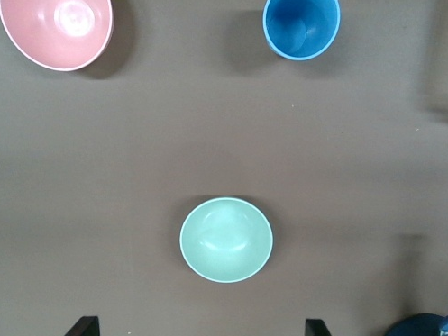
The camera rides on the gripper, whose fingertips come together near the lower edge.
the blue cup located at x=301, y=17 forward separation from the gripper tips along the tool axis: 0.330 metres
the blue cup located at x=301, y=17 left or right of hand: right
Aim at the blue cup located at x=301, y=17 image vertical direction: up
